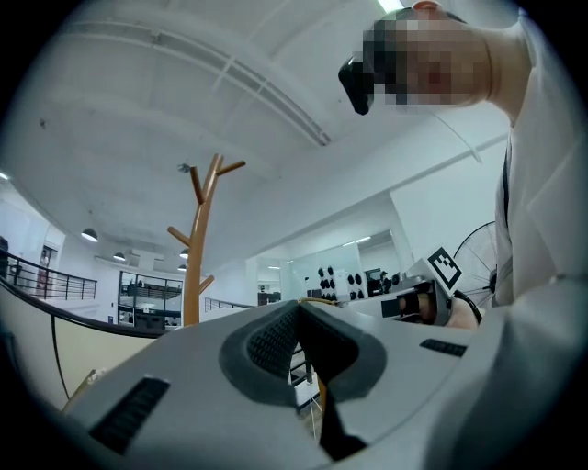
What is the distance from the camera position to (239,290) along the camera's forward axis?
3682 mm

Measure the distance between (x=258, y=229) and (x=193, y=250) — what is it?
272.6cm

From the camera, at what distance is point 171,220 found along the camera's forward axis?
3.446 m

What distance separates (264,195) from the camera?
3055mm

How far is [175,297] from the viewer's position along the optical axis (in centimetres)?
471.3

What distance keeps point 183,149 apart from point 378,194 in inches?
126.11

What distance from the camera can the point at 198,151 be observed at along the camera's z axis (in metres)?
2.025

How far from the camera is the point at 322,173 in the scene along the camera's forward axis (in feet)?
6.626

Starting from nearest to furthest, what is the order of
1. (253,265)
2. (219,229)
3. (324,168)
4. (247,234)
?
(324,168), (247,234), (253,265), (219,229)

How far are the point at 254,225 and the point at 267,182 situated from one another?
3.363ft

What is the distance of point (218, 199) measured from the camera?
10.915 ft

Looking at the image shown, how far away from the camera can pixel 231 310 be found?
2.226m

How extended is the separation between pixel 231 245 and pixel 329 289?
3.028m

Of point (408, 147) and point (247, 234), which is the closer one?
point (408, 147)

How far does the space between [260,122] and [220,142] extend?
789 mm

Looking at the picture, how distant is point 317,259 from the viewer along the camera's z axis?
162.99 inches

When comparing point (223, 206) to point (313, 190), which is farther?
point (223, 206)

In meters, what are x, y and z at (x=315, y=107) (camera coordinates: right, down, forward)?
(0.265, -1.692, 1.486)

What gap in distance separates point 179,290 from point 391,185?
7937mm

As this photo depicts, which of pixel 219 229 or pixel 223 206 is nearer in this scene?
pixel 223 206

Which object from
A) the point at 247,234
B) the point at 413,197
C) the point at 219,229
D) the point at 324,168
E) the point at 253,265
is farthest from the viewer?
the point at 219,229

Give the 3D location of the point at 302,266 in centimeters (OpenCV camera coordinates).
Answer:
(22.5, 110.4, 446.8)

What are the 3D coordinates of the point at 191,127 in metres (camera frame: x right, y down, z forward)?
(-1.690, -1.723, 1.602)
